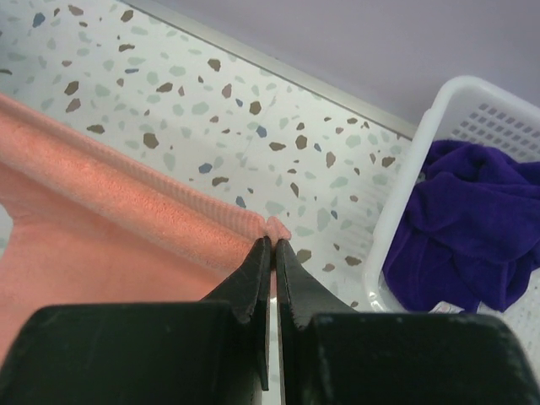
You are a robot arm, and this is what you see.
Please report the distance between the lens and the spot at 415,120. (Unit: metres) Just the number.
0.426
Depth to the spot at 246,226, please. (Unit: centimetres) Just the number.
15.1
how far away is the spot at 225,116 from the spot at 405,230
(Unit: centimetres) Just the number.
24.9
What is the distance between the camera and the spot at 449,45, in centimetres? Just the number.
32.5
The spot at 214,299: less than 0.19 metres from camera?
yes
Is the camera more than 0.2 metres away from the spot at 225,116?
yes
